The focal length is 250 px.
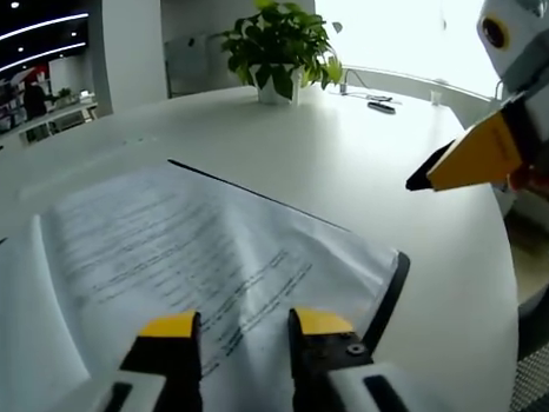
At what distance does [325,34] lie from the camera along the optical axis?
63.6 cm

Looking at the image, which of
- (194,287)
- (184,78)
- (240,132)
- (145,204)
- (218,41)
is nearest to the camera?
(194,287)

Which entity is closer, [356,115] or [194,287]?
[194,287]

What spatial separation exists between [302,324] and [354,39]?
242.8cm

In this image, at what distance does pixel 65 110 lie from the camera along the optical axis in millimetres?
1720

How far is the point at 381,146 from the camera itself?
1.303 feet

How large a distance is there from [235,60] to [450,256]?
2.502ft

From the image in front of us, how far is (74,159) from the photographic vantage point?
1.193 feet

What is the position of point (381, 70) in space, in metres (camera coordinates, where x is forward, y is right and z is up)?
(1.820, 0.983, 1.181)

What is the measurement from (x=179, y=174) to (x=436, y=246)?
0.276m

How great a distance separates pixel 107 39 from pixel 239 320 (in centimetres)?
286.2

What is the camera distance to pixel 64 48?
11.494 ft

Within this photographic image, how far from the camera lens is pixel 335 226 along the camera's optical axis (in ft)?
0.609

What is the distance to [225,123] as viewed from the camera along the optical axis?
509mm

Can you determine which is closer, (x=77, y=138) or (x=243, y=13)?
(x=77, y=138)

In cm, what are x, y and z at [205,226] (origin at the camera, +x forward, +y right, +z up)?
(18.7, -5.3, -1.6)

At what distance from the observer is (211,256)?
0.158 meters

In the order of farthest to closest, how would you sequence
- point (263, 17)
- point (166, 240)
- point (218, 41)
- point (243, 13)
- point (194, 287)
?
point (218, 41) > point (243, 13) > point (263, 17) > point (166, 240) > point (194, 287)

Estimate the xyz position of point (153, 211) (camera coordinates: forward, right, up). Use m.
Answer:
(0.203, -0.107, -0.005)

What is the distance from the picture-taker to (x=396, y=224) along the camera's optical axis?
20.8 centimetres

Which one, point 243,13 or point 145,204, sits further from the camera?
point 243,13

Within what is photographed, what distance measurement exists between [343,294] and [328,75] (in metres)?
0.770

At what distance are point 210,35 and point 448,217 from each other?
10.959 feet
